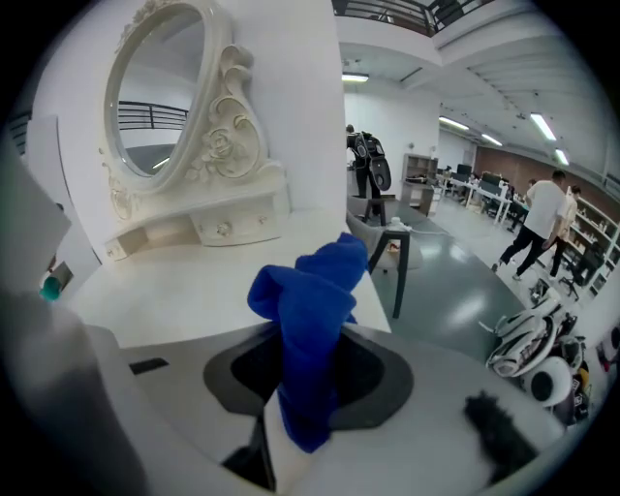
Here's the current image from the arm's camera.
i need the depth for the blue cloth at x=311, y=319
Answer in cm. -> 7cm
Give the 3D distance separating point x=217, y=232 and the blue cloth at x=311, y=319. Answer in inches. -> 9in
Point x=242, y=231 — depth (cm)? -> 23cm
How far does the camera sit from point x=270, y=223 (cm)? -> 24cm
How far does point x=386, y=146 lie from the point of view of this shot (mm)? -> 2362mm
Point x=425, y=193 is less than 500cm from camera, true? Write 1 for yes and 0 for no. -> 1
